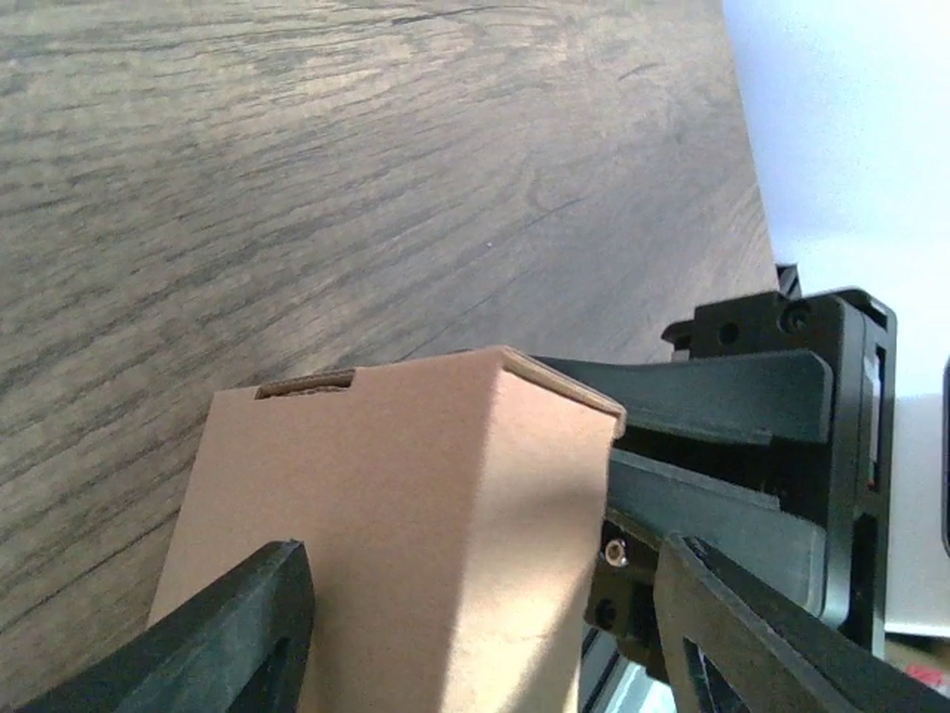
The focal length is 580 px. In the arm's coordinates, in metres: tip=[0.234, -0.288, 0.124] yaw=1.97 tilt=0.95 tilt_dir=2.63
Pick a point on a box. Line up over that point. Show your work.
Box: pixel (440, 483)
Going straight down, the gripper lands at: (484, 573)
Error right in the picture: about -0.013 m
Error up in the picture: about 0.015 m
Picture right, in the arm's axes = (cos(yaw), sin(yaw)) = (cos(1.97), sin(1.97)) = (-0.389, 0.921)
Picture up, in the arm's axes = (-sin(yaw), cos(yaw)) = (-0.921, -0.389)
Move = error right * picture right + error up * picture up = -0.013 * (-0.389, 0.921) + 0.015 * (-0.921, -0.389) = (-0.009, -0.018) m
Target = tip + move = (0.234, -0.288) + (-0.009, -0.018) = (0.225, -0.306) m
Length of the move = sqrt((-0.009)^2 + (-0.018)^2) = 0.02012 m
Lined up before moving (within 0.02 m)? 0.02012 >= 0.02, so no
